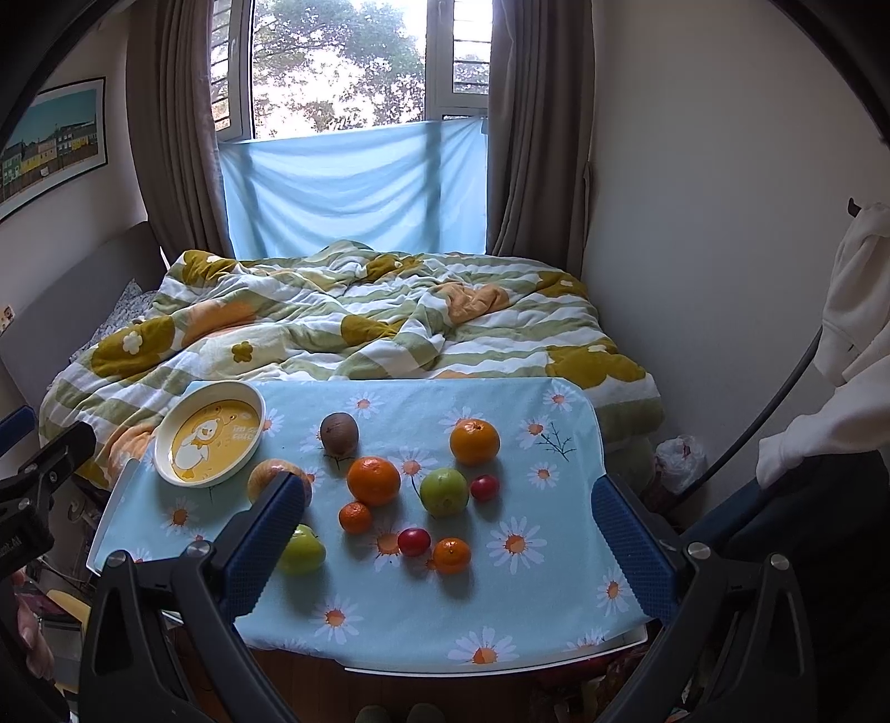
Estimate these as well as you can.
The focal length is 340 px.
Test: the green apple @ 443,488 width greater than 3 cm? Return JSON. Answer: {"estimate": true}
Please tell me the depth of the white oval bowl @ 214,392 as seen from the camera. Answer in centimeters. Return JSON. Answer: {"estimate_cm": 46.5}
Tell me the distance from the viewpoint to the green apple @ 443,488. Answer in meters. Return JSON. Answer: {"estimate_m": 0.337}
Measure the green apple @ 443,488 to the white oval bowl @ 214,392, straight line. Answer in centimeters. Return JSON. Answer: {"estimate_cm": 40.4}
